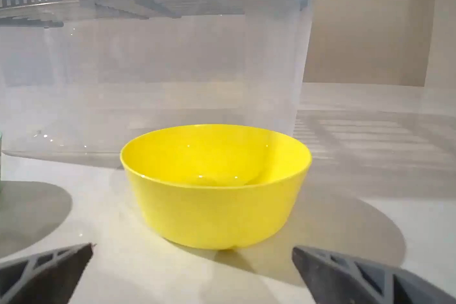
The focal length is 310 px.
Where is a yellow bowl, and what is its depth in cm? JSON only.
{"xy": [194, 204], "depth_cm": 15.3}
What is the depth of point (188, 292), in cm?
14.8
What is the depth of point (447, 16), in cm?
97.0
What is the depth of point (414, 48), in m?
1.101
